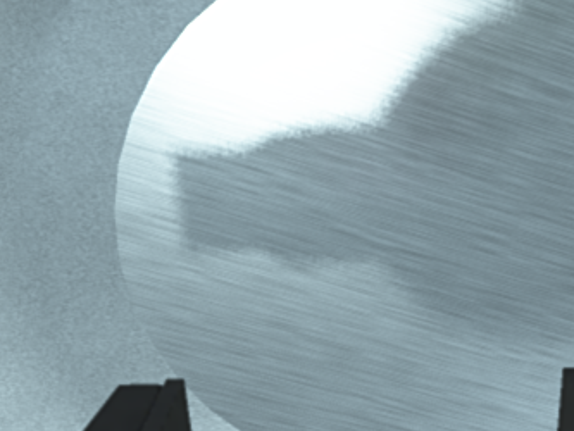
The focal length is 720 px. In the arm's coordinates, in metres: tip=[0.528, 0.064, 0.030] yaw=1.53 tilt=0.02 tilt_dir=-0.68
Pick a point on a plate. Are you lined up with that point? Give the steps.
Plate: at (385, 199)
Where the gripper would land: (373, 208)
Error right in the image ≈ 0.003 m
Error up in the image ≈ 0.002 m
Image right, in the arm's axes = (cos(yaw), sin(yaw)) = (cos(1.53), sin(1.53)) = (0.041, 0.999)
Image up, in the arm's axes = (-sin(yaw), cos(yaw)) = (-0.999, 0.041)
Move = error right × image right + error up × image up = 0.003 × (0.041, 0.999) + 0.002 × (-0.999, 0.041) = (-0.002, 0.003) m
New position = tip + move = (0.528, 0.064) + (-0.002, 0.003) = (0.526, 0.067) m
Length of the move = √((-0.002)² + 0.003²) = 0.004 m
Lined up (within 0.02 m)? 0.004 < 0.02, so yes
